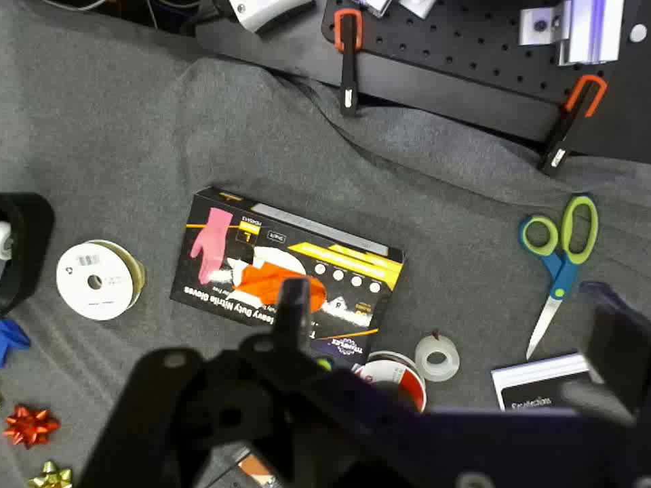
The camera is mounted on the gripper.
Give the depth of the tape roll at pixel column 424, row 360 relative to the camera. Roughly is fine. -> 61 centimetres.
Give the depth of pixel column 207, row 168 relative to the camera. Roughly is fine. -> 61 centimetres.
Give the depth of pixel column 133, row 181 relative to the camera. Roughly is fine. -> 64 centimetres.
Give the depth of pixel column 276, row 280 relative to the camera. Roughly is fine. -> 56 centimetres.
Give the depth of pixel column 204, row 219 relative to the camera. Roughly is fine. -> 57 centimetres.
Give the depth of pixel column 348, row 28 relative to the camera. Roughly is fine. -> 54 centimetres.
